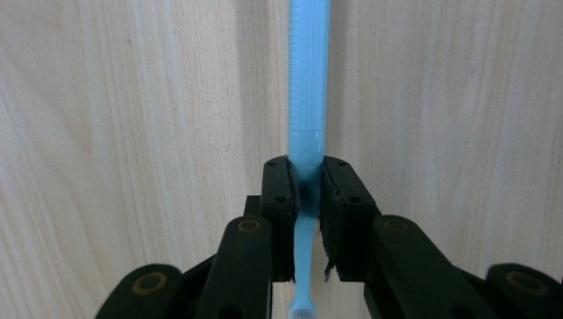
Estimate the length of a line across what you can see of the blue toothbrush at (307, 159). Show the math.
Actual size ≈ 1.1 cm
Edge pixels: (288, 159), (322, 159)
Apparent size = 322 - 288 = 34 px
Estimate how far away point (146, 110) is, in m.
0.135
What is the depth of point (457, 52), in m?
0.128
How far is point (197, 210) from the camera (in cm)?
14.8
